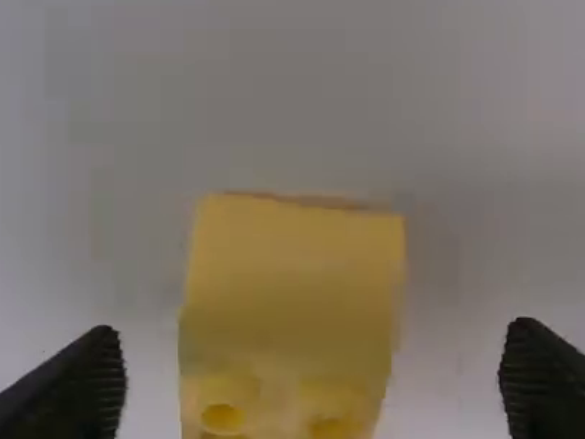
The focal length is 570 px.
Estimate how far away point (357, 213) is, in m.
0.092
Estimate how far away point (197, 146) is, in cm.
9.0
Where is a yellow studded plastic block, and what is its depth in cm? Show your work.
Position in the image: (291, 296)
Edge pixels: (178, 333), (392, 360)
Span in the image = sqrt((392 - 178)**2 + (360 - 333)**2) = 216 px
Actual span ~ 3.1 cm
Distance = focal length * actual span / span in the image = 570 * 3.1 / 216 = 8.2 cm
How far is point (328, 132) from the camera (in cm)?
8.8
